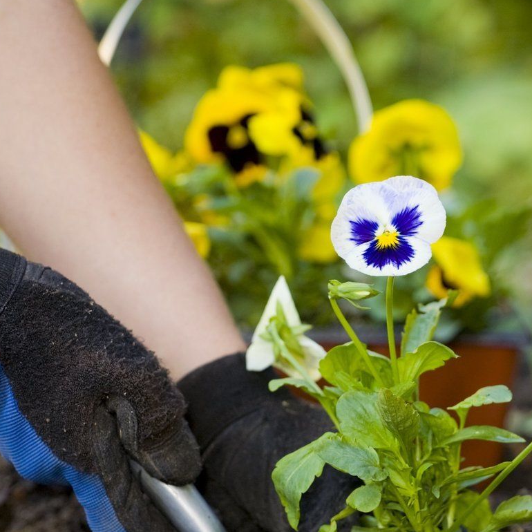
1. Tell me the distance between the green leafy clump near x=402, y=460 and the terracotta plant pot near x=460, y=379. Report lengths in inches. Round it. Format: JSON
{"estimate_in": 10}
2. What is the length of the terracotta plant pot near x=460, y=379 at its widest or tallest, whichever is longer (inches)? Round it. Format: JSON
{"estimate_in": 6}
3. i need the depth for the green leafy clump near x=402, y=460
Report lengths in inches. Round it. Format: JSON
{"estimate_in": 30}
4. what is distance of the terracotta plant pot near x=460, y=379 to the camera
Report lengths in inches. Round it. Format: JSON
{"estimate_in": 40}
